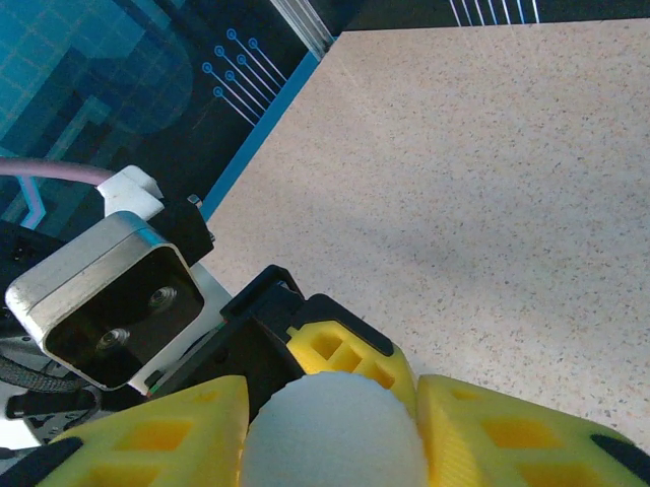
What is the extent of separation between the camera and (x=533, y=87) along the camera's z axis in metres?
0.432

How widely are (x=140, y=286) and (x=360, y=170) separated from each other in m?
0.445

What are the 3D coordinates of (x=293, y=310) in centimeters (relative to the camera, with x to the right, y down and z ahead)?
(-1.3, 2.5, 15.9)

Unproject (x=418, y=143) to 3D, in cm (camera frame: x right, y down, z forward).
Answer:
(11.5, -13.0, 49.4)

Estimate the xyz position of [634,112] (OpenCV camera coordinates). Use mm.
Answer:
(279, -123, 357)

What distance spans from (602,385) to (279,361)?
0.821 feet

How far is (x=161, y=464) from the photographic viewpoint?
0.057 meters

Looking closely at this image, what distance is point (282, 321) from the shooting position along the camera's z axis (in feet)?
0.511

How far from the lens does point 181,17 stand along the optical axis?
63.4 centimetres

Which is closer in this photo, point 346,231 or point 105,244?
point 105,244

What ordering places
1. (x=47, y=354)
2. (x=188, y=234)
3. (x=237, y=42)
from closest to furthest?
(x=47, y=354), (x=188, y=234), (x=237, y=42)

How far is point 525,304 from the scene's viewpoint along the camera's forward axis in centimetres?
33.8

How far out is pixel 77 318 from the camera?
0.341 feet

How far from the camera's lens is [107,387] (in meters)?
0.123

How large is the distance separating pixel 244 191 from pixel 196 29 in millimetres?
277

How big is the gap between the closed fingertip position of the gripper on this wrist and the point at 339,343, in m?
0.055

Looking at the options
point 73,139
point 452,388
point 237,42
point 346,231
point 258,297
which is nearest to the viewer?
point 452,388

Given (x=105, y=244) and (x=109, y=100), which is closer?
(x=105, y=244)

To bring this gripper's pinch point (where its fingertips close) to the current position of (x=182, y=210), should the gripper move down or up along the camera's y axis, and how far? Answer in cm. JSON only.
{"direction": "up", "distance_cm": 4.7}

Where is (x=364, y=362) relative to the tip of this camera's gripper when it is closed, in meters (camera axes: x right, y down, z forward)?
(0.012, 0.006, 0.046)

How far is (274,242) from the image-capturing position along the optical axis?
57.0 cm

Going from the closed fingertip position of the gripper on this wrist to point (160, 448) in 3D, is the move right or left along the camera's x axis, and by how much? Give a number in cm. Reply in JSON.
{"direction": "left", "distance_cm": 3.2}

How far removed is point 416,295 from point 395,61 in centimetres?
38.4

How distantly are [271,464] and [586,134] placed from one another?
0.418 m

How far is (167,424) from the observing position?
7.1 centimetres

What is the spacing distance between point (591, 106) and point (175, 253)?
426 mm

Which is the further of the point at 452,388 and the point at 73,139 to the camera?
the point at 73,139
